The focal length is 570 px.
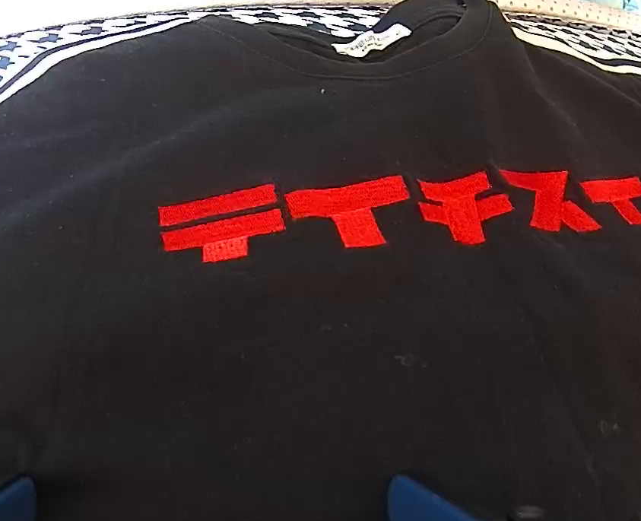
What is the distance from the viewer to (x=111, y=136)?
0.21m

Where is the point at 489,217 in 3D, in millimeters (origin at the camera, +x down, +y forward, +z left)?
(-17, 205, -63)

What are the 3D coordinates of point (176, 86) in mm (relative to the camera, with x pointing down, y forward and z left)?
(-74, 224, 57)

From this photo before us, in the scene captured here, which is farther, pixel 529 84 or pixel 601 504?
pixel 529 84

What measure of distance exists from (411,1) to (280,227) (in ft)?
0.60

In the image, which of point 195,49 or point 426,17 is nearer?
point 195,49

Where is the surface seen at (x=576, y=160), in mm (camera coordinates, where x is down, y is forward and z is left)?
(-48, 237, -117)

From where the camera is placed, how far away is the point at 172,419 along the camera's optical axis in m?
0.14

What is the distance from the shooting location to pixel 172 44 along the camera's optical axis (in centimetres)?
23.8

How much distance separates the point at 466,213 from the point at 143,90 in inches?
5.41

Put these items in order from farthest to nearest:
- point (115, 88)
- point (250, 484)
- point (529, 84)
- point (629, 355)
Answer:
point (529, 84) → point (115, 88) → point (629, 355) → point (250, 484)

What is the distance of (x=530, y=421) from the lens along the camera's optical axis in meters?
0.16

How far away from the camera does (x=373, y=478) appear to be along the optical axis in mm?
140

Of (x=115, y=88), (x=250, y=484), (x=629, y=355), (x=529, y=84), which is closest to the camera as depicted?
(x=250, y=484)

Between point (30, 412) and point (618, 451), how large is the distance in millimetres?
176

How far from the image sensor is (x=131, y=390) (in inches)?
5.72

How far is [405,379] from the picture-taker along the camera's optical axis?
160 millimetres

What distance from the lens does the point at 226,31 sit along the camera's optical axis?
248 millimetres

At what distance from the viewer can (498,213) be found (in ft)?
0.68

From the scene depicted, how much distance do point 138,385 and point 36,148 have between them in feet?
0.37

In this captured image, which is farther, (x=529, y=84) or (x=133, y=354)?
(x=529, y=84)

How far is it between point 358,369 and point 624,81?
9.93 inches

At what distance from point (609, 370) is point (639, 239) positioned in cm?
7.4
